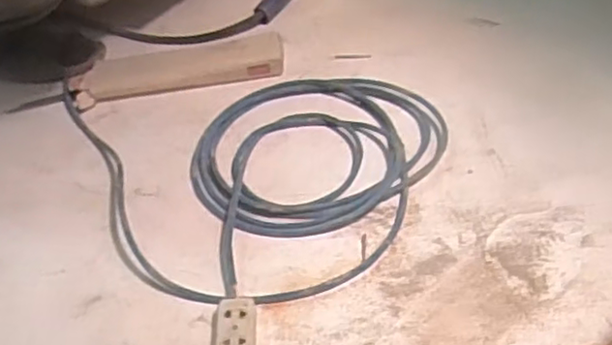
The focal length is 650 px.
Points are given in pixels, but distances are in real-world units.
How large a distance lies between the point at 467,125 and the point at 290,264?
34.3 cm

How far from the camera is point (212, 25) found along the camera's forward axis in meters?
1.23

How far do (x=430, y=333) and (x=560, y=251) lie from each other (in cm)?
19.9

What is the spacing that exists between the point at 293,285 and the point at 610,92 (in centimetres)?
62.4

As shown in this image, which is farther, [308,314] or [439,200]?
[439,200]

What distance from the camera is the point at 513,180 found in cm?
87.9

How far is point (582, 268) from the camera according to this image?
2.495 ft

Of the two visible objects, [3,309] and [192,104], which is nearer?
[3,309]

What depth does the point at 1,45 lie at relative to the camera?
3.580 feet

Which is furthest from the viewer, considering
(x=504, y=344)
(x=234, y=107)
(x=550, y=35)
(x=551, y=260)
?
(x=550, y=35)

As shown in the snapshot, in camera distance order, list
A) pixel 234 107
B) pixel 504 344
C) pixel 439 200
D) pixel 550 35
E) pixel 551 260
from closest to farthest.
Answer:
pixel 504 344 < pixel 551 260 < pixel 439 200 < pixel 234 107 < pixel 550 35

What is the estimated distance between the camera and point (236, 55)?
106.9 centimetres

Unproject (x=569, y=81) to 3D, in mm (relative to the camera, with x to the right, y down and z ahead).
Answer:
(435, -149, 1079)

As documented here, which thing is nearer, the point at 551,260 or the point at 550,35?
the point at 551,260

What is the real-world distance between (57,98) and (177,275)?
0.45 metres

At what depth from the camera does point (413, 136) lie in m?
0.94

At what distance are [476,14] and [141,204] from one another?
27.79 inches

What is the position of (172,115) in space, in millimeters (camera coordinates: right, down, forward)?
(-207, -88, 1017)

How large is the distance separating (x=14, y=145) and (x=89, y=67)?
19.5cm

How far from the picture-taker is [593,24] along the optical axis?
1.22 meters

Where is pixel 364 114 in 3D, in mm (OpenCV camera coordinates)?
(88, -86, 981)

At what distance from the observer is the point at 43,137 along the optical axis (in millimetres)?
994

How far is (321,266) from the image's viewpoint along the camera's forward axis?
79.1 cm
